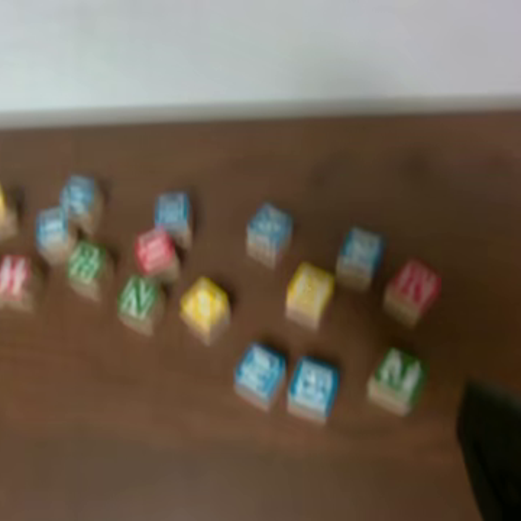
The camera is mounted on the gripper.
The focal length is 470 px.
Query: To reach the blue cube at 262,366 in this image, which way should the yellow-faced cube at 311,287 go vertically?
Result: Down
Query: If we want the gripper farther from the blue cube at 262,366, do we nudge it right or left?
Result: Left
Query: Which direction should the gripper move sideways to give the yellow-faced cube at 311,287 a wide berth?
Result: Left
